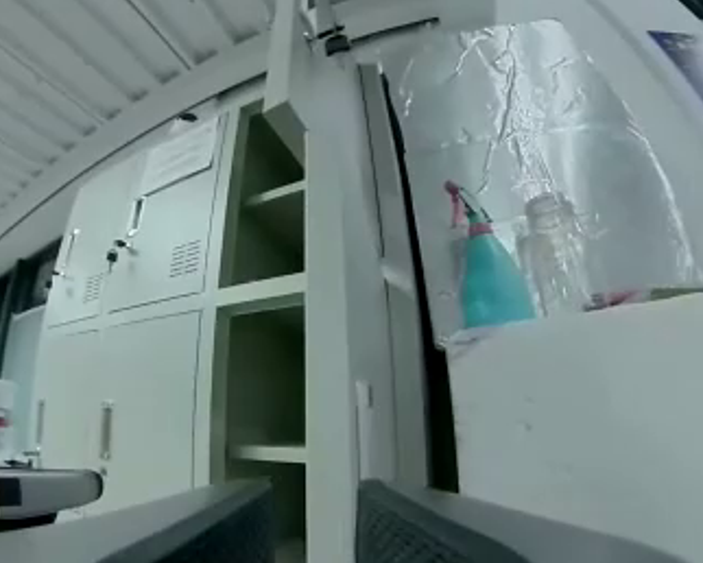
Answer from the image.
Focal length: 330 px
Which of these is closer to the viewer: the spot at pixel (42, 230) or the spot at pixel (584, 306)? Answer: The spot at pixel (584, 306).
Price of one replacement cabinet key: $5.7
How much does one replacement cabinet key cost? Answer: One replacement cabinet key costs $5.7.
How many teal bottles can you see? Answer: There is one teal bottle.
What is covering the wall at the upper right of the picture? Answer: A shiny, silvery sheet
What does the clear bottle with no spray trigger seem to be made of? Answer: It seems to be made of clear plastic or glass.
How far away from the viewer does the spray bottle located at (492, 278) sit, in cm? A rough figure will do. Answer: About 39 cm.
